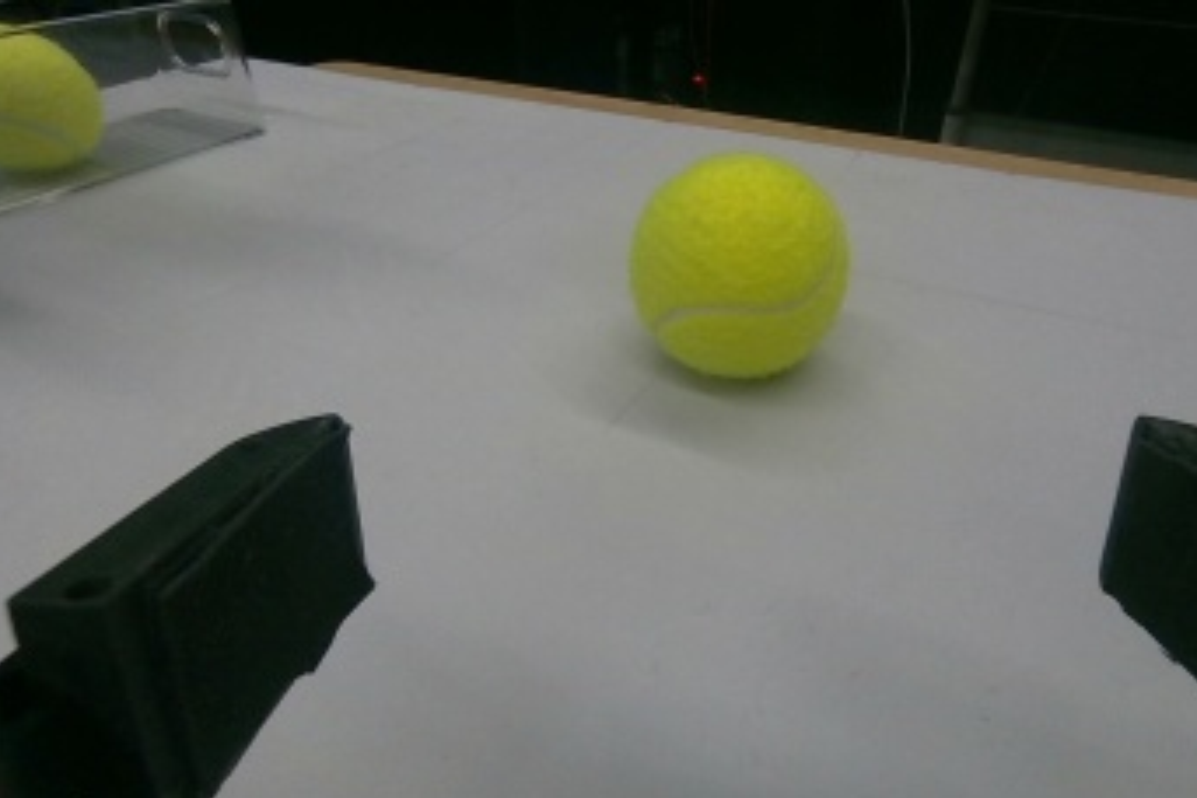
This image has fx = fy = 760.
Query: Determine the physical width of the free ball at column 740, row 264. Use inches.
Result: 2.5 inches
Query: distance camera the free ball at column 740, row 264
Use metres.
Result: 0.202 metres
